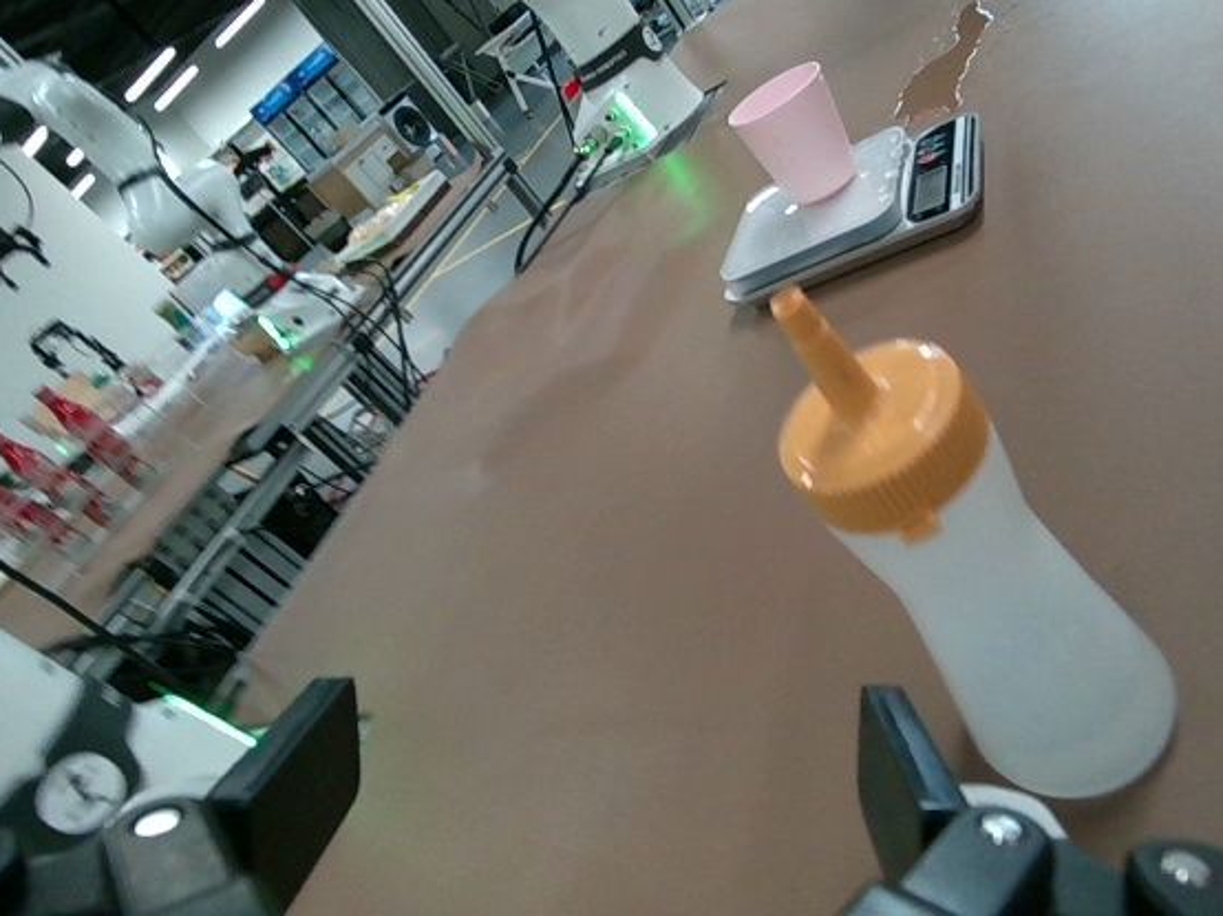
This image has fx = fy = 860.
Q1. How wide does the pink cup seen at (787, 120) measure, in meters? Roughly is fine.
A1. 0.07 meters

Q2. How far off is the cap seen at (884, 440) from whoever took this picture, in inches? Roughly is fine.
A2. 8 inches

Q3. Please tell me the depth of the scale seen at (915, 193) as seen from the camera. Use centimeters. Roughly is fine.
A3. 61 centimeters

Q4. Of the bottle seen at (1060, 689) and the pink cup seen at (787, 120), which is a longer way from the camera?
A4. the pink cup

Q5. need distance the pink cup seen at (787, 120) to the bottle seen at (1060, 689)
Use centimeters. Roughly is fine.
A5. 45 centimeters

